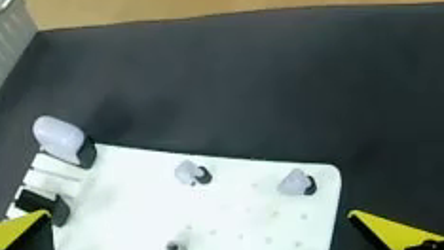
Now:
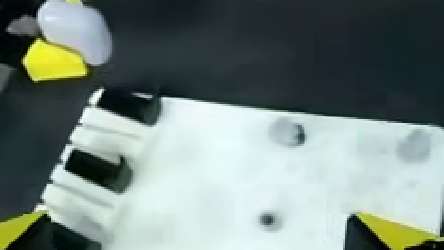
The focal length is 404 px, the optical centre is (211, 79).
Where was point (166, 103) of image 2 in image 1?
[99, 149]
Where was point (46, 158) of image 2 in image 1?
[2, 198]
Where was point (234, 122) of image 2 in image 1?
[153, 165]
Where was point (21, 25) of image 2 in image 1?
moved
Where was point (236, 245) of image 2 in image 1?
out of view
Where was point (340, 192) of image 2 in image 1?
[237, 224]
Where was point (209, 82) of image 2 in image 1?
[137, 130]
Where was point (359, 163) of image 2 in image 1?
[255, 199]
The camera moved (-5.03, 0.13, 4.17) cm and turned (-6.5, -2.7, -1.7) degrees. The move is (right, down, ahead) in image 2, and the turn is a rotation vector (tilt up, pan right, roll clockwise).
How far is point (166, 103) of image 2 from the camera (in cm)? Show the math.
Same point in image 1: (99, 149)
Lens distortion: too large to triangulate
Depth ≈ 32.6 cm
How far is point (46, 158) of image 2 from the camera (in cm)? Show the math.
Same point in image 1: (2, 198)
Lens distortion: too large to triangulate
Depth ≈ 35.4 cm
